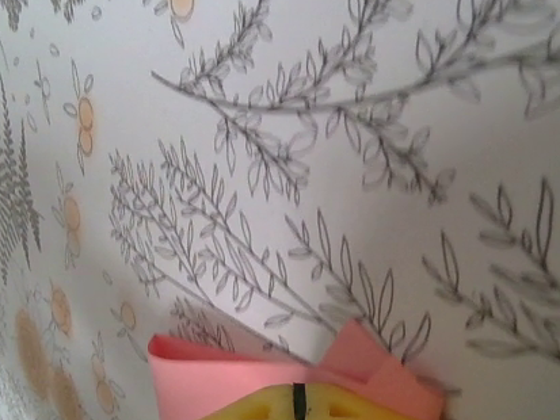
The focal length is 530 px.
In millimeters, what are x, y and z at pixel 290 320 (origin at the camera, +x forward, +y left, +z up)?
(98, -2, -20)

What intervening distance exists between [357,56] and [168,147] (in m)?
0.057

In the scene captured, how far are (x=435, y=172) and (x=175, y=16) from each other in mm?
69

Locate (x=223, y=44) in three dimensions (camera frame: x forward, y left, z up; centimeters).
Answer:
(10.1, 1.1, 3.1)

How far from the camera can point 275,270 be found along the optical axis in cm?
9.9

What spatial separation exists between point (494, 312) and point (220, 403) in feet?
0.207

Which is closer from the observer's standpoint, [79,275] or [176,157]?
[176,157]

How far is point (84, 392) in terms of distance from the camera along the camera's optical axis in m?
0.190

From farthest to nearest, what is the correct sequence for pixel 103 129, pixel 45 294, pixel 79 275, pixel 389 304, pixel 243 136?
pixel 45 294, pixel 79 275, pixel 103 129, pixel 243 136, pixel 389 304

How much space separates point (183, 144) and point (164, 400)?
0.192 ft

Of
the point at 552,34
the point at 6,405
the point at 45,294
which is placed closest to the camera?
the point at 552,34

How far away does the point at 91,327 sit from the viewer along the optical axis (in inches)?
6.87

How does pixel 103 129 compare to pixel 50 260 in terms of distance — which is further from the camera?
pixel 50 260

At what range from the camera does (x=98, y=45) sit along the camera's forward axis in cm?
14.0

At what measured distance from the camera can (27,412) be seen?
258 millimetres

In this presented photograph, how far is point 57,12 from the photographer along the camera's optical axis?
157mm

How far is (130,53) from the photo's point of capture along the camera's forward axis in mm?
127

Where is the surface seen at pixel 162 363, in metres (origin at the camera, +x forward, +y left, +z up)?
(0.119, 0.026, -0.034)

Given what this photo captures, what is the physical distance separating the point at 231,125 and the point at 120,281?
0.072 metres

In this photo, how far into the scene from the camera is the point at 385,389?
0.080 meters

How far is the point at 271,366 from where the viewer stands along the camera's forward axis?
9.8 centimetres

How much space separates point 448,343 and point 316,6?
2.12 inches

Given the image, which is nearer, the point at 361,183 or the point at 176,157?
the point at 361,183
